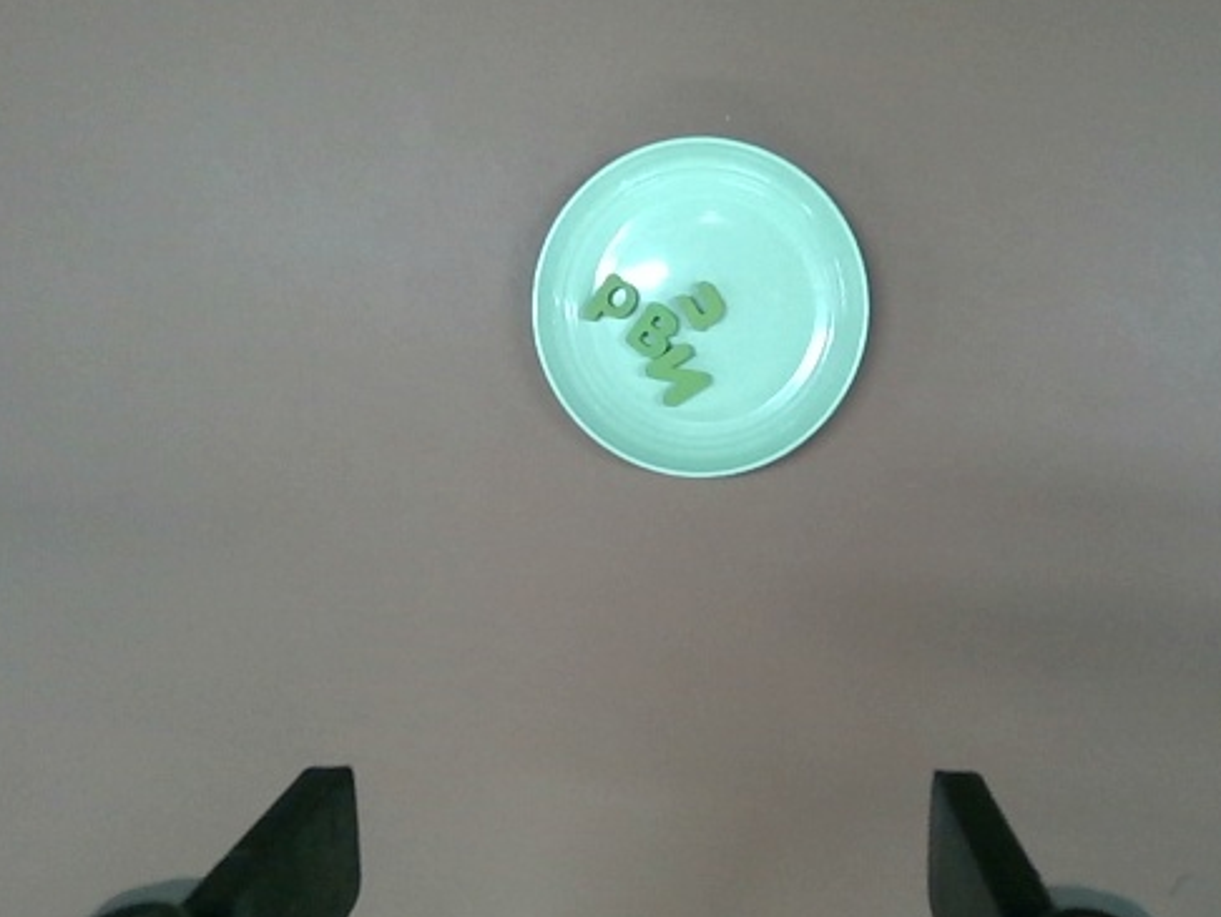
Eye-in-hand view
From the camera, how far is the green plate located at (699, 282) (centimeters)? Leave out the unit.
59.3
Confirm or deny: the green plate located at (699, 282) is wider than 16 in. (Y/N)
N
